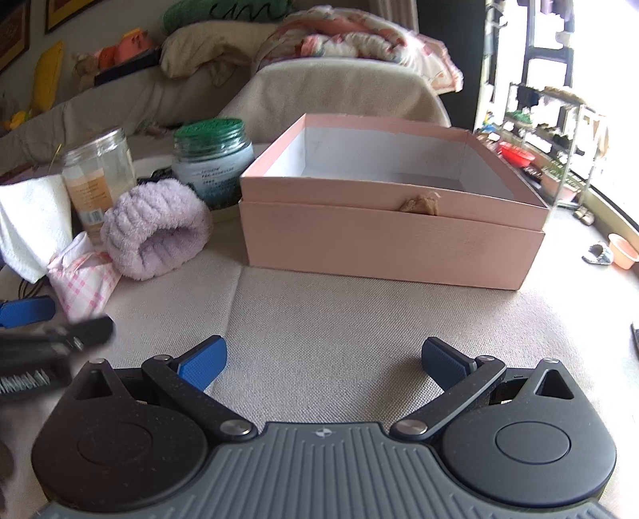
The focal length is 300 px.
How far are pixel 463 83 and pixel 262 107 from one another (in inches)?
29.90

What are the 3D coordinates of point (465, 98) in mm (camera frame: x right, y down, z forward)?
(465, -563, 786)

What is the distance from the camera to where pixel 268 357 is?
0.146 metres

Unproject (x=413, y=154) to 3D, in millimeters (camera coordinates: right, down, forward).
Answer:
(100, -128, 305)

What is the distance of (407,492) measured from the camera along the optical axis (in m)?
0.037

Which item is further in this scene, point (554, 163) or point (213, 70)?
point (554, 163)

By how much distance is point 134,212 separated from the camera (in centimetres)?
16.2

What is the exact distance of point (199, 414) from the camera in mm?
58

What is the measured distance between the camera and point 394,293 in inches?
7.08

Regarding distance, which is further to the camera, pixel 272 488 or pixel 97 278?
pixel 97 278

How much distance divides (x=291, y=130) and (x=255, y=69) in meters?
0.518

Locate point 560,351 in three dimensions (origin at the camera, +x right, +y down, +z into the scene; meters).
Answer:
(0.151, 0.054, 0.140)

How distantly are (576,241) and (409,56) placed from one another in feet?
1.402

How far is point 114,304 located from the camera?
16.9 centimetres

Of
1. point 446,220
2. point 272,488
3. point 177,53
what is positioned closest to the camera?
point 272,488

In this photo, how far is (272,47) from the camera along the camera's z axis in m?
0.544

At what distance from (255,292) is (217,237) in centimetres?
7.4

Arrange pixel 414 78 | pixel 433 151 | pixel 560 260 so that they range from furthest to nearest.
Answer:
pixel 414 78 > pixel 433 151 > pixel 560 260

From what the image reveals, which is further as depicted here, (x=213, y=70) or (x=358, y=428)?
(x=213, y=70)

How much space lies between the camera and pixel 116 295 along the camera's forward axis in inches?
6.90

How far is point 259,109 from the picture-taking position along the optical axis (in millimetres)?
371

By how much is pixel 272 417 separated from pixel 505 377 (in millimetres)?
98

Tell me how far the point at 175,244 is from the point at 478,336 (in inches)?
8.10
